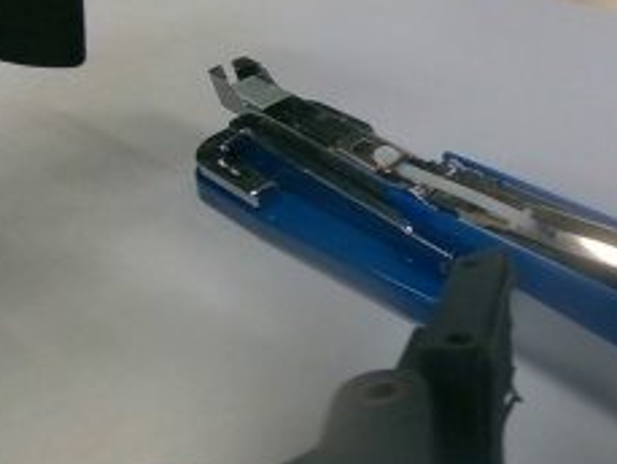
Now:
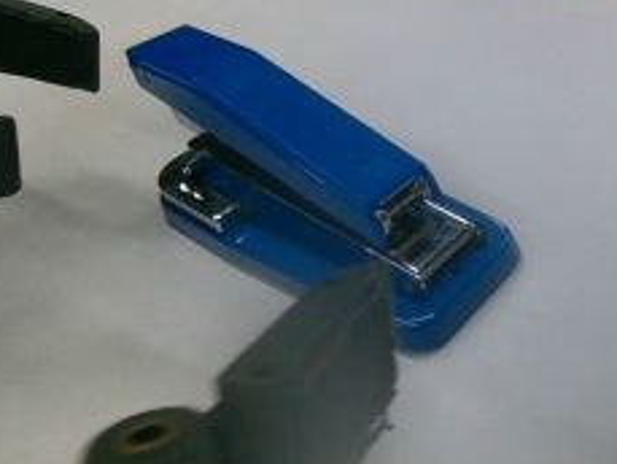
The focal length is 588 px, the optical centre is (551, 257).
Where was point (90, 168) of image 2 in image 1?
[123, 142]
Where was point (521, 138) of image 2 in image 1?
[544, 141]
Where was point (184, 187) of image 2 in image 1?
[222, 163]
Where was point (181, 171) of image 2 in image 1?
[219, 148]
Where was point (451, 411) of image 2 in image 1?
hidden
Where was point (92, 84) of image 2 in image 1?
moved
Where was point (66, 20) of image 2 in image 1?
moved
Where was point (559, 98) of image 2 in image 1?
[581, 106]
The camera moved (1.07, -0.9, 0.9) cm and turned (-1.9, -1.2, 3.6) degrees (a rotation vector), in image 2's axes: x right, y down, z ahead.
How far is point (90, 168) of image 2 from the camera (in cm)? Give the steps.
Match in image 1: (123, 142)
Lens distortion: small
Corrected for the turn = (123, 142) rotated by (1.9, 1.2, -3.6) degrees = (132, 150)
Shift in x = 132 - 90 = 42 px
Pixels from centre = 132 - 551 = -419 px
Depth = (focal length × move right - pixels from centre × move ahead) / shift = (588 × 1.07 - (-419) × 0.9) / 42 = (629.16 - (-377.1)) / 42 = 1006.26 / 42 = 24.0 cm
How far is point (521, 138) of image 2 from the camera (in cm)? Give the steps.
Match in image 1: (544, 141)
Lens distortion: small
Corrected for the turn = (544, 141) rotated by (1.9, 1.2, -3.6) degrees = (548, 121)
Shift in x = 548 - 521 = 27 px
Pixels from centre = 548 - 551 = -3 px
Depth = (focal length × move right - pixels from centre × move ahead) / shift = (588 × 1.07 - (-3) × 0.9) / 27 = (629.16 - (-2.7)) / 27 = 631.86 / 27 = 23.4 cm
